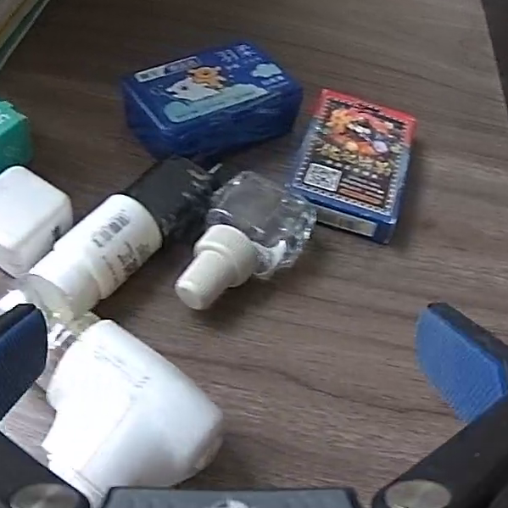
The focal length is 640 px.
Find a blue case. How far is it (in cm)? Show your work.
Position in the image: (213, 97)
Edges: (198, 53), (229, 153)
Size in pixels = sqrt((229 - 198)^2 + (153 - 53)^2) = 105 px
Actual size: about 6.2 cm
Depth = focal length * actual size / size in pixels = 640 * 6.2 / 105 = 37.8 cm
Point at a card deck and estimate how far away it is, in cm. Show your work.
Position in the image: (354, 164)
Edges: (299, 148), (405, 182)
Size in pixels = sqrt((405 - 299)^2 + (182 - 148)^2) = 111 px
Actual size: about 6.1 cm
Depth = focal length * actual size / size in pixels = 640 * 6.1 / 111 = 35.2 cm
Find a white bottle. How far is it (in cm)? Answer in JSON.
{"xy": [101, 248], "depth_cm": 26.6}
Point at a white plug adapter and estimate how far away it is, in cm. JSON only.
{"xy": [128, 411], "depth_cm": 19.8}
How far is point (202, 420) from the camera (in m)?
0.202
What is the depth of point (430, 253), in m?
0.325
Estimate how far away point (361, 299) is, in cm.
29.9
